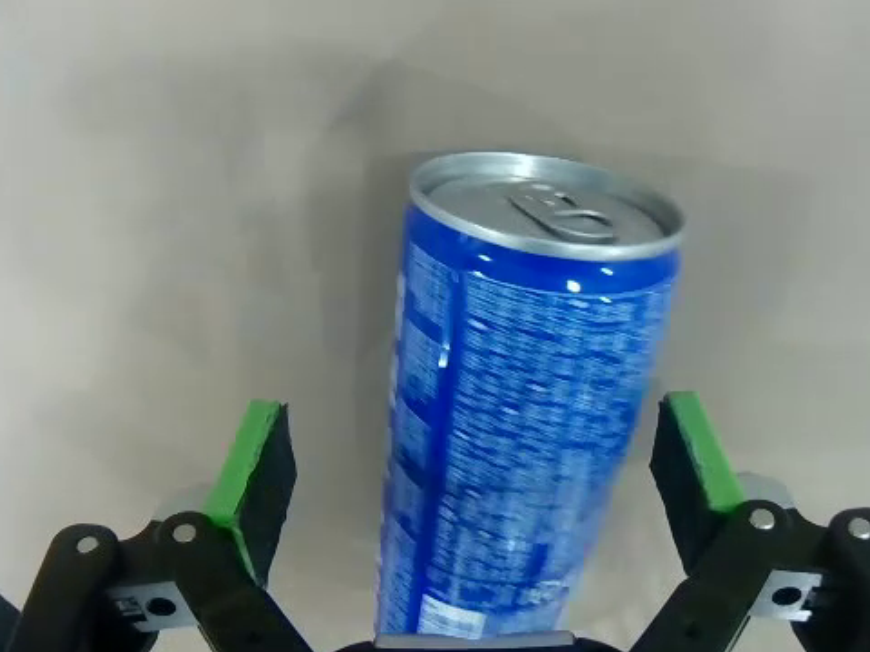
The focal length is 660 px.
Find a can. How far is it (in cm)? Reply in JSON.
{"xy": [541, 261], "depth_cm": 10.0}
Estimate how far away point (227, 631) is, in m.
0.072
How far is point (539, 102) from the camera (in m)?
0.136
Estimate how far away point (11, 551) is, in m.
0.225
